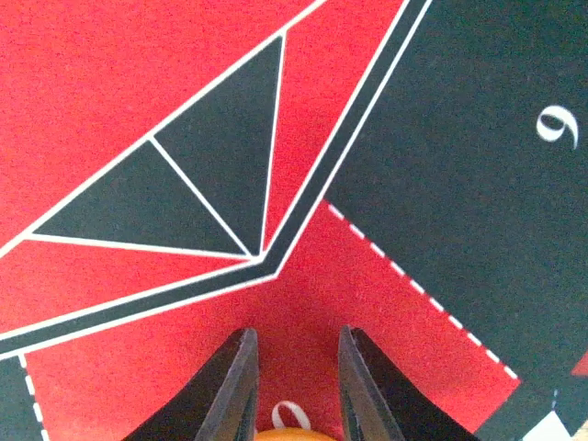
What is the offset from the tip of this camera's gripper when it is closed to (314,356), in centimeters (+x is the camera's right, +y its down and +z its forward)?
(0.5, 0.3, 0.2)

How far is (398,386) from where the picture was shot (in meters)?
0.062

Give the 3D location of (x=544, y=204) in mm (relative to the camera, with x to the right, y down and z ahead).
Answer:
(70, -4, 99)

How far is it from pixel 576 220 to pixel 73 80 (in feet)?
0.455

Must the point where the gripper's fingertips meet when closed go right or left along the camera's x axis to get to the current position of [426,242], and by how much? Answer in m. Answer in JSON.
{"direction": "right", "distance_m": 0.035}

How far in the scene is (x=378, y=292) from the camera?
9.7 centimetres

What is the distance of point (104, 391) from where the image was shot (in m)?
0.094

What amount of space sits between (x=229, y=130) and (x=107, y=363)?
69 mm

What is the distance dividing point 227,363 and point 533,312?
87mm

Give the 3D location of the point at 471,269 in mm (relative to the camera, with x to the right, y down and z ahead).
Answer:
(50, 14, 99)

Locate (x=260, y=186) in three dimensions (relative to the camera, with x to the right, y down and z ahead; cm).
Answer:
(-0.8, -0.9, 9.3)

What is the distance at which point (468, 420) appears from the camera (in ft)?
0.335

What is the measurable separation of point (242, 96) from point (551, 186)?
88mm

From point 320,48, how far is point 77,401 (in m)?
0.112

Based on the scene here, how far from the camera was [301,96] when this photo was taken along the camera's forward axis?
0.092 meters

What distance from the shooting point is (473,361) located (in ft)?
0.331

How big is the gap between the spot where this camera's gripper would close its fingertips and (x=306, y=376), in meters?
0.009

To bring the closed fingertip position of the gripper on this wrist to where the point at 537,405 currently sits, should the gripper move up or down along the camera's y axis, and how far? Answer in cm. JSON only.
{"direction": "down", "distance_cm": 2.0}

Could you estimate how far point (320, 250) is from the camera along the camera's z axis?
95 mm

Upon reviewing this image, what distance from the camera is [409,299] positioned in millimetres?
98

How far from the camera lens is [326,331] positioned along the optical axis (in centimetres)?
9.7

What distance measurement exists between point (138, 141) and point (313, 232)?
50 millimetres
